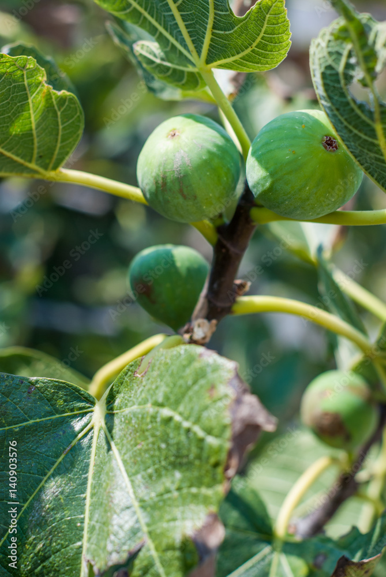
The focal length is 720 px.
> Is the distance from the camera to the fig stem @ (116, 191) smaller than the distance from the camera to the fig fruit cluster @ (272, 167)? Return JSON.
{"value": false}
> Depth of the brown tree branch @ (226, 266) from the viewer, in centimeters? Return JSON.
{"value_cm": 27}
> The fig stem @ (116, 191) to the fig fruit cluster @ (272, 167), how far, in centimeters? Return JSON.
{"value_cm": 7}
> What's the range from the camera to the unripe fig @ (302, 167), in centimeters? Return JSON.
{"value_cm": 23}
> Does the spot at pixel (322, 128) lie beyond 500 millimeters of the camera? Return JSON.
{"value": false}
